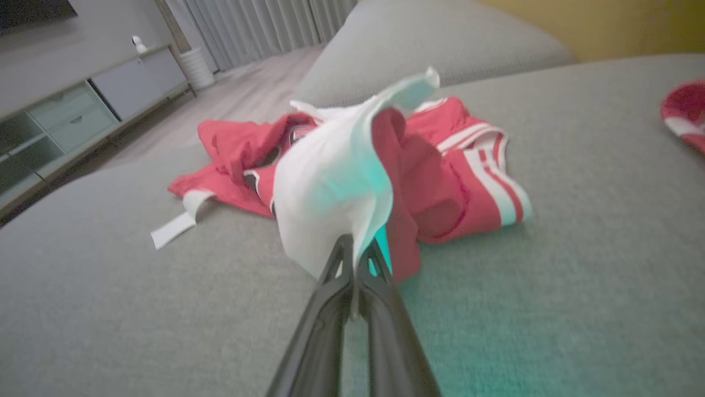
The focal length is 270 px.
Prompt: The point at <368, 81> or the point at <542, 200>: which one is farther away from the camera?
Response: the point at <368, 81>

Prompt: The point at <495, 145> or the point at <282, 25>: which one is farther away from the camera?
Response: the point at <282, 25>

Prompt: The point at <168, 100> or the point at <262, 282>: which one is farther away from the camera?
Response: the point at <168, 100>

Prompt: What is the distance between the camera and the point at <210, 312>?
Response: 15.3 cm

